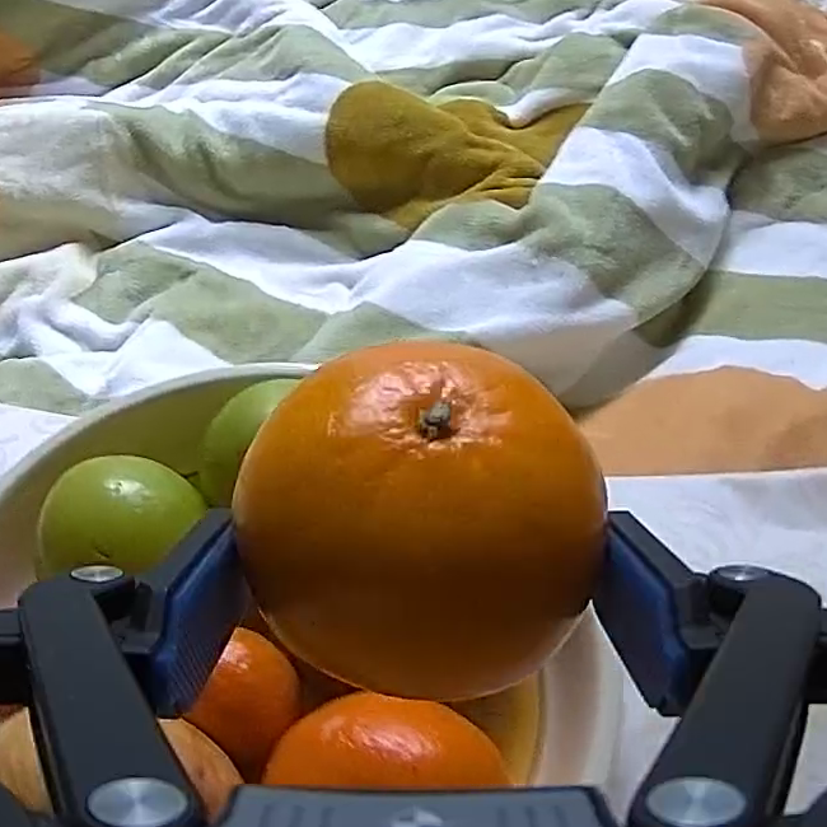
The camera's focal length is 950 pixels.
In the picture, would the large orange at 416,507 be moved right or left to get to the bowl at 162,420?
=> left
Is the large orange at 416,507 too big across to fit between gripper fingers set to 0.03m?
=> yes
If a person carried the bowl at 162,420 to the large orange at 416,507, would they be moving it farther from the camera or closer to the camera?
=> closer
